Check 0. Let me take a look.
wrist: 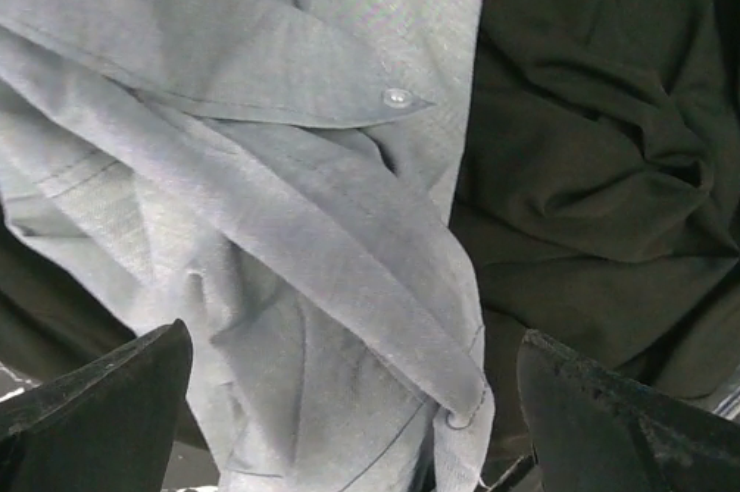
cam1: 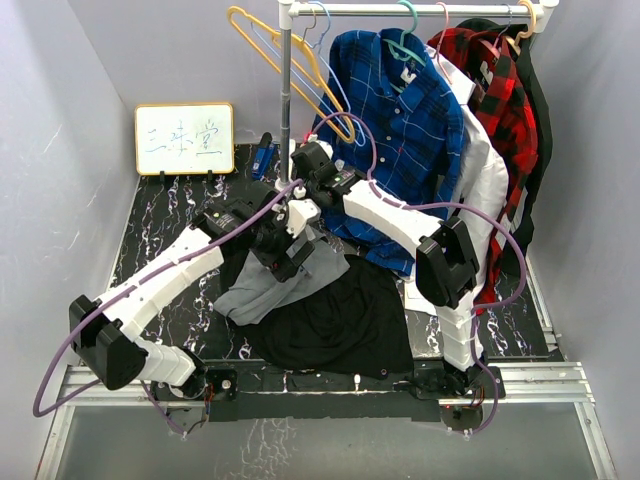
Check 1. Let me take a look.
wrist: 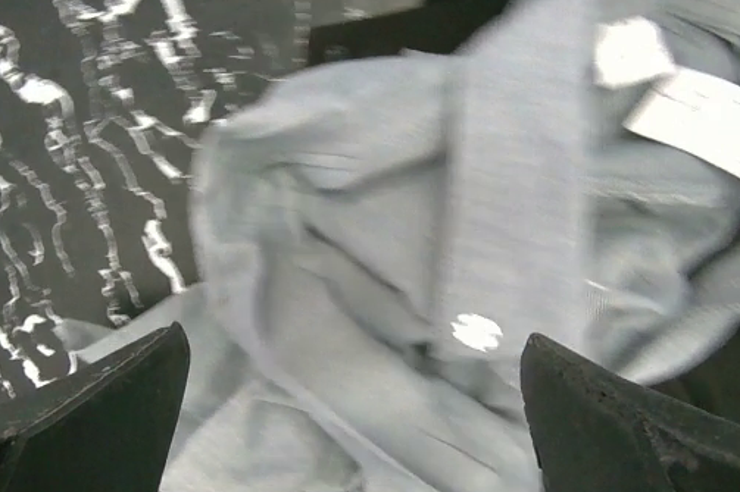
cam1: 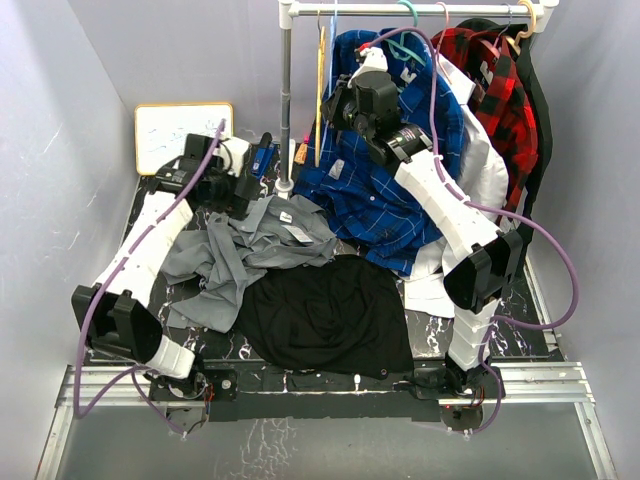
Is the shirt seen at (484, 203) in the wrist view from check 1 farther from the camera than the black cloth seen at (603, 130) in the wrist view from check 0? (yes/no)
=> No
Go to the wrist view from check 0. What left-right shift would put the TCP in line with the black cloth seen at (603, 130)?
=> 11.1 centimetres right
